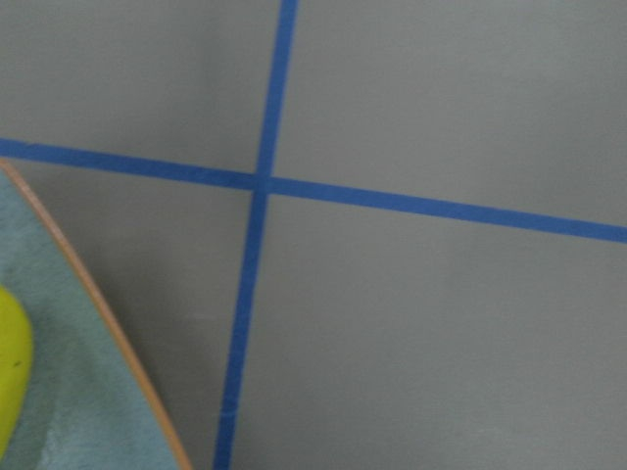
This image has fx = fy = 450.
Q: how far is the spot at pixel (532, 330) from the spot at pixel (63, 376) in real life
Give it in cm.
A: 27.7cm
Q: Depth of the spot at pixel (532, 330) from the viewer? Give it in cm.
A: 29.6cm
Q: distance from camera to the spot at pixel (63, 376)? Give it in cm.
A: 22.8cm
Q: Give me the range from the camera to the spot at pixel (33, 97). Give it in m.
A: 0.258m
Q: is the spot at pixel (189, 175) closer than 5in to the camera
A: no
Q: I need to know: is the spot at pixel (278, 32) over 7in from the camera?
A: yes
